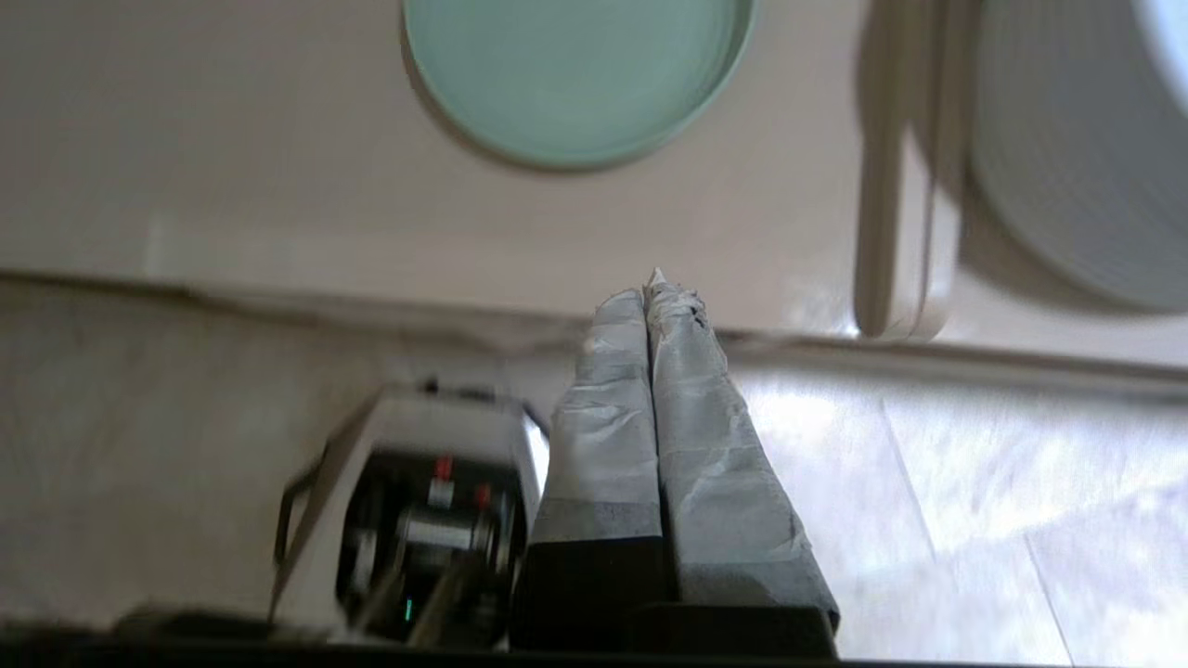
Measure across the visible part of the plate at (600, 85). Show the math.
True size ≈ 18.5 cm
Edge pixels: (414, 85), (724, 85)
Size in pixels = 724 − 414 = 310 px
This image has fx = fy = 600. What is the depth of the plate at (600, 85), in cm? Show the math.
Distance from the camera = focal length × true size ÷ size in pixels = 600 × 18.5 ÷ 310 = 35.8 cm
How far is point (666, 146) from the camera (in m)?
0.349
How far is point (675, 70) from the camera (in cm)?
34.7
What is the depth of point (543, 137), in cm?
35.3
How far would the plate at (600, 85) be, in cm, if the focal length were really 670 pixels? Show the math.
Distance from the camera = focal length × true size ÷ size in pixels = 670 × 18.5 ÷ 310 = 40.0 cm
